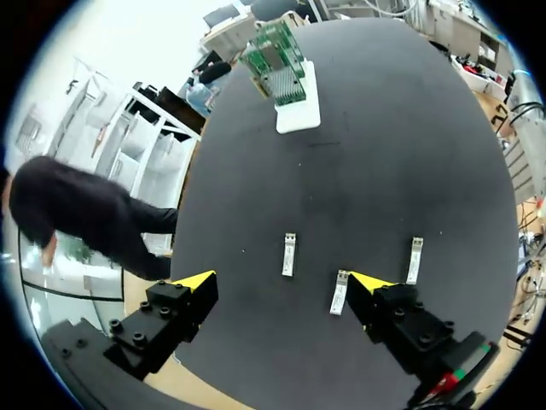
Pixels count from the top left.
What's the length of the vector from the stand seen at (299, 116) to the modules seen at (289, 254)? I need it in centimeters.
23.6 centimeters
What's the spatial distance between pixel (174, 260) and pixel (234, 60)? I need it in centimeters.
320.7 centimeters
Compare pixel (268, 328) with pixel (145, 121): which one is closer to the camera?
Pixel (268, 328)
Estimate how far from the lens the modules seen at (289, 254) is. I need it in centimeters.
23.4 centimeters
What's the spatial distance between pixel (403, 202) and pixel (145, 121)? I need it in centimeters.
166.3 centimeters
